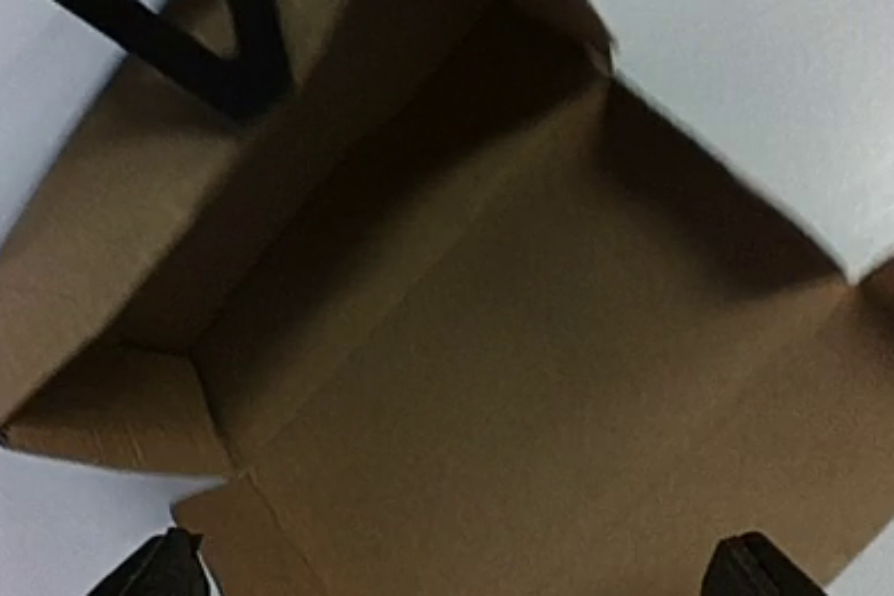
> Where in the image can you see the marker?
not visible
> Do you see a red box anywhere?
no
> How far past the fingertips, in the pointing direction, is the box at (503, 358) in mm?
approx. 113 mm
